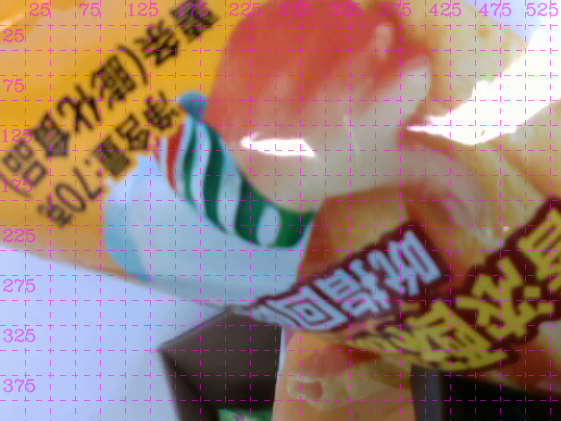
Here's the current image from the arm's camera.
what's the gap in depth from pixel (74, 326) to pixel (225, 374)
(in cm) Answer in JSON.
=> {"result_cm": 7.6}
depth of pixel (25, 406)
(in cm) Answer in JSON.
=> {"result_cm": 47.6}
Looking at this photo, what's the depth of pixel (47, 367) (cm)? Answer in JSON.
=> {"result_cm": 45.7}
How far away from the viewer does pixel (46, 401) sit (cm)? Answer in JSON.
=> {"result_cm": 48.1}
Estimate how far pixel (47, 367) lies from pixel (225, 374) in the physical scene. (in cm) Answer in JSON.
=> {"result_cm": 16.1}
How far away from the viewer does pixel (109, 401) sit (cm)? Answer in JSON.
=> {"result_cm": 51.0}
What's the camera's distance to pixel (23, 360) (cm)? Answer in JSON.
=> {"result_cm": 44.4}
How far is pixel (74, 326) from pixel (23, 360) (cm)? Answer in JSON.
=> {"result_cm": 5.1}
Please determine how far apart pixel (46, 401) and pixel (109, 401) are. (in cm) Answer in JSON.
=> {"result_cm": 5.6}
